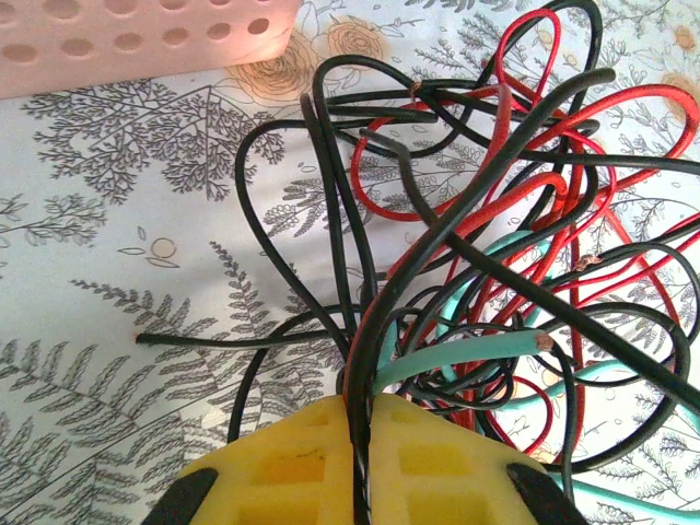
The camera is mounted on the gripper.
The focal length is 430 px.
How far forward of the tool tip is the pink basket seen at (59, 44), along the tool axis? Answer: 7.3 centimetres
Could you tell me how far to the left or right the pink basket seen at (59, 44) is from the fingers? Answer: 9.0 centimetres to the left
Vertical offset of the pink basket seen at (59, 44) w.r.t. gripper axis, tool frame. Answer: 7.6 centimetres up
